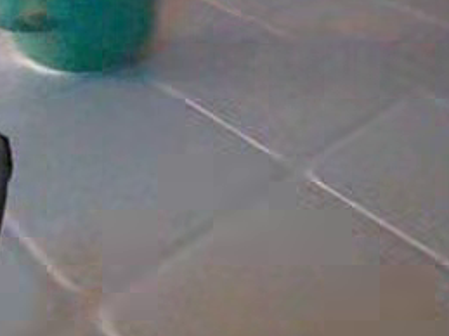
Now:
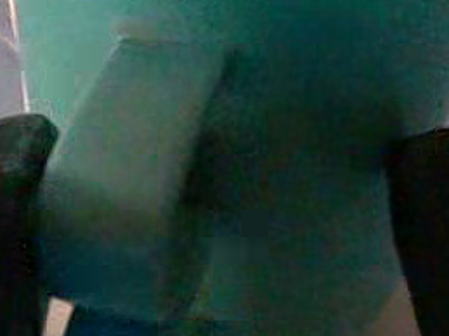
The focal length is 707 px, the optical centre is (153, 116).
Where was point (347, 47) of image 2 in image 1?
out of view
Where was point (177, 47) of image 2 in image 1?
out of view
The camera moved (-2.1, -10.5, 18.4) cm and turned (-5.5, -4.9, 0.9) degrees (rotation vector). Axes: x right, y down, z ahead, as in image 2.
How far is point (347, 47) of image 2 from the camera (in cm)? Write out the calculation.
Same point in image 1: out of view, so can't triangulate
Depth by eye ≈ 8.8 cm
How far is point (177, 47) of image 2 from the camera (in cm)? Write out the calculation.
Same point in image 1: out of view, so can't triangulate
Depth by eye ≈ 8.7 cm
